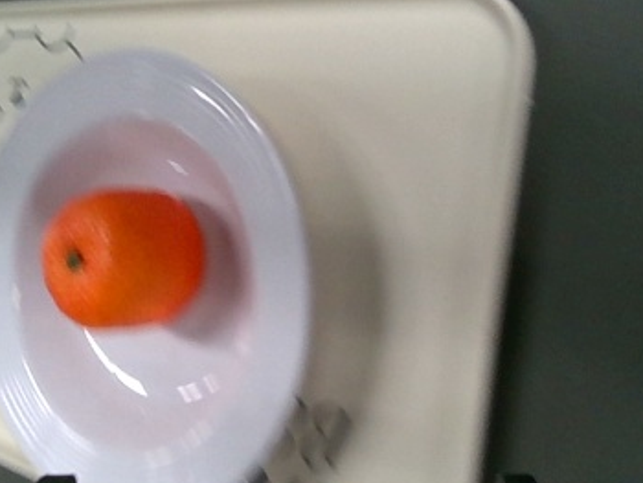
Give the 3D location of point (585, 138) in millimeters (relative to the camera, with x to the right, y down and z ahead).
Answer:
(98, -38, 264)

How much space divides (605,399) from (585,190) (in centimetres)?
7.8

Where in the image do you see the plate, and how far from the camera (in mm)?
(285, 289), 303 mm

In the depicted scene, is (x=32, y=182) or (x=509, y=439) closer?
(x=509, y=439)

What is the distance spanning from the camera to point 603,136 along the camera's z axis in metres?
0.261

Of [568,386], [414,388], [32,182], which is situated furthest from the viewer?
[32,182]

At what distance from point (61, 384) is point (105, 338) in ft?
0.147

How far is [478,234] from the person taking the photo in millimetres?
280

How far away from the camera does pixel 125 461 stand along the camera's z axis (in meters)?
0.372

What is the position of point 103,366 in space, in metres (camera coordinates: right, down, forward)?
(-0.119, 0.069, 0.389)

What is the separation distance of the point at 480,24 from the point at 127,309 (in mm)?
192

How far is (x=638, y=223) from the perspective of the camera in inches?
10.03

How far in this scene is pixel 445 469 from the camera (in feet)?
0.940

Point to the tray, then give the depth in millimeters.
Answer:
[427, 212], 292 millimeters

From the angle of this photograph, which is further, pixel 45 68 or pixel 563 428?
pixel 45 68

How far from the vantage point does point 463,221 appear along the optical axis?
284mm

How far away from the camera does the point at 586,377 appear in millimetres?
263

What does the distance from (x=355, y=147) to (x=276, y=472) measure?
6.06 inches

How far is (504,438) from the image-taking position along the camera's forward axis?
0.915 feet
